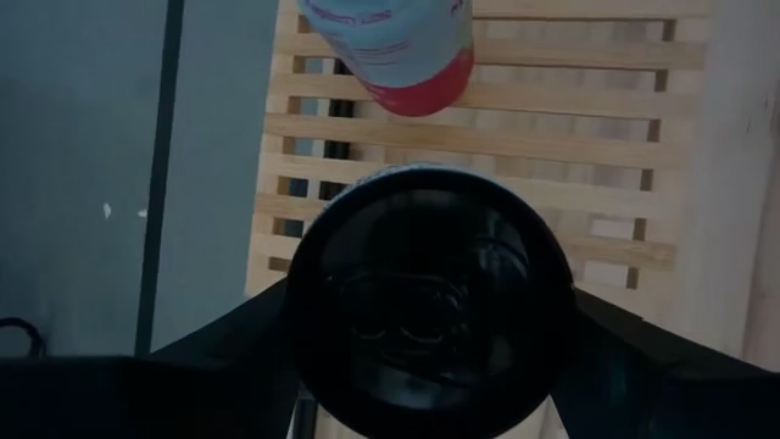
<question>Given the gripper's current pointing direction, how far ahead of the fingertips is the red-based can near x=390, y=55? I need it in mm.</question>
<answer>66mm</answer>
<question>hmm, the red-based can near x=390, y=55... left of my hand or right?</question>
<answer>Left</answer>
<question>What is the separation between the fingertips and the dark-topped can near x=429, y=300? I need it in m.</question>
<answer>0.029m</answer>
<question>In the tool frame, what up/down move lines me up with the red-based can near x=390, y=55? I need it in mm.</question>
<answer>64mm up</answer>
